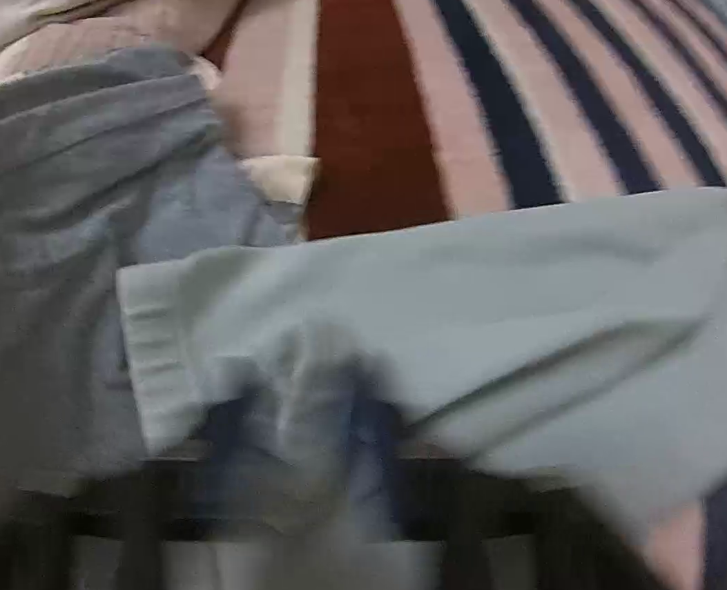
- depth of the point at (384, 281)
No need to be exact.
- 16 cm.
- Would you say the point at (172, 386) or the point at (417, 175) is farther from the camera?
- The point at (417, 175).
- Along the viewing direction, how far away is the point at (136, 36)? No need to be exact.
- 22 cm.
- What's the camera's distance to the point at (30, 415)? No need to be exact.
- 12 cm.
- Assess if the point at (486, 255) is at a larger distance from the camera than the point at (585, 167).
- No.
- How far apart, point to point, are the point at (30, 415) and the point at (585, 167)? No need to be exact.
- 29 cm.
